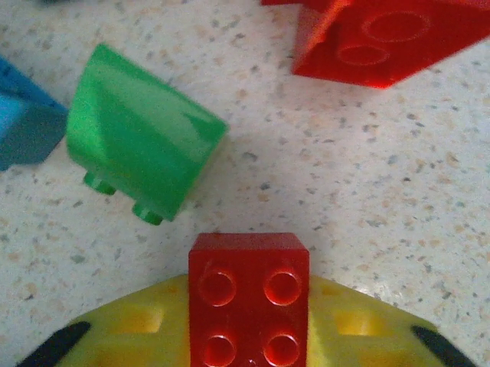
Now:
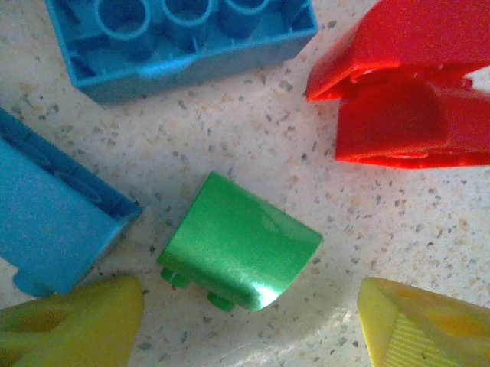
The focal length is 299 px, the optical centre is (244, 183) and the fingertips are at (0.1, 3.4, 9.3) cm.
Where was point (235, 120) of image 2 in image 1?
[177, 25]
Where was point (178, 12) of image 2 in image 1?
out of view
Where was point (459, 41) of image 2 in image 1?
out of view
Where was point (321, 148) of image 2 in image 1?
[275, 60]
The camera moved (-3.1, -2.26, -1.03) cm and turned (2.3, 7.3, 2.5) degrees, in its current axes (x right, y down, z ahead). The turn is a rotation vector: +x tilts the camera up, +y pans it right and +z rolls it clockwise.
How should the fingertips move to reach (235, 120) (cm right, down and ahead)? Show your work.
Same point in image 1: (177, 25)
Lens distortion: small
Without the rotation = (177, 25) rotated by (-2.3, -7.3, -2.5) degrees = (131, 38)
Parallax in x = 131 − 235 = -104 px
Pixels from centre = 131 − 244 = -113 px
Depth = (focal length × move right − pixels from centre × move ahead) / parallax = (299 × (-3.1) − (-113) × (-1.03)) / (-104) = (-926.9 − 116.39) / (-104) = -1043.29 / (-104) = 10.0 cm
Right of the camera = (x − centre x) × depth / focal length = (235 − 244) × 10.0 / 299 = -0.3 cm
Down from the camera = (y − centre y) × depth / focal length = (120 − 183) × 10.0 / 299 = -2.1 cm
Offset = (right, down, depth) − fingertips = (-0.3, -2.1, 10.0) − (0.1, 3.4, 9.3) = (-0.4, -5.5, 0.7) cm
Would closing now pinch that exact spot? no
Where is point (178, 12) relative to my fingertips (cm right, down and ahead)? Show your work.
Same point in image 1: out of view, so can't triangulate
Depth by eye ≈ 8.5 cm
Right of the camera = (x − centre x) × depth / focal length = (178 − 244) × 8.5 / 299 = -1.9 cm
Down from the camera = (y − centre y) × depth / focal length = (12 − 183) × 8.5 / 299 = -4.9 cm
Offset = (right, down, depth) − fingertips = (-1.9, -4.9, 8.5) − (0.1, 3.4, 9.3) = (-2.0, -8.3, -0.8) cm
Would closing now pinch that exact spot? no
